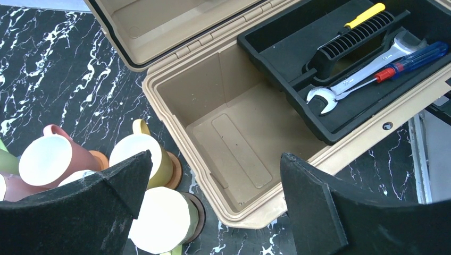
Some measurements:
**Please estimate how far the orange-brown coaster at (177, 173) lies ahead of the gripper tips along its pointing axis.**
5.3 in

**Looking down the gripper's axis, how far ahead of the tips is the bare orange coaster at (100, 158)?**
6.7 in

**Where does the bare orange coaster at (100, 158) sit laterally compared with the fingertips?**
9.4 in left

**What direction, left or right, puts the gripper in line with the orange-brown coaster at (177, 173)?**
Left

